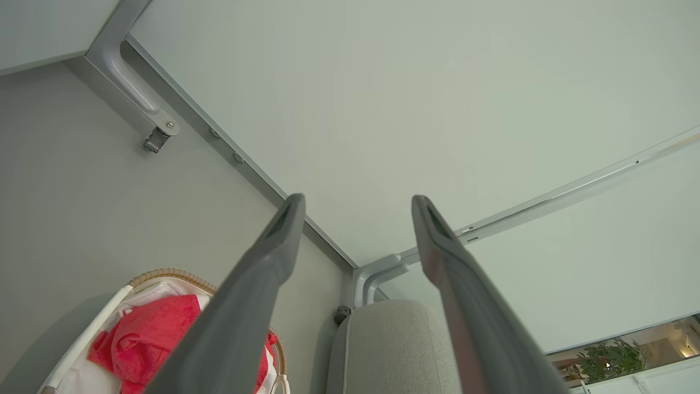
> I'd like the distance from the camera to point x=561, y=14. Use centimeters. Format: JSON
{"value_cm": 50.1}
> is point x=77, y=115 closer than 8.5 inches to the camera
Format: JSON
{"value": false}
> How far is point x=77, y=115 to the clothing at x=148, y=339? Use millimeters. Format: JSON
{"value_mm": 461}
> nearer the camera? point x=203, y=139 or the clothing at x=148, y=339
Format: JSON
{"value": "clothing at x=148, y=339"}
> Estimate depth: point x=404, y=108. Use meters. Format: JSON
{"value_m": 0.640}
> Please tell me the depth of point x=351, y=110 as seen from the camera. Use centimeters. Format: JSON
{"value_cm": 64.8}
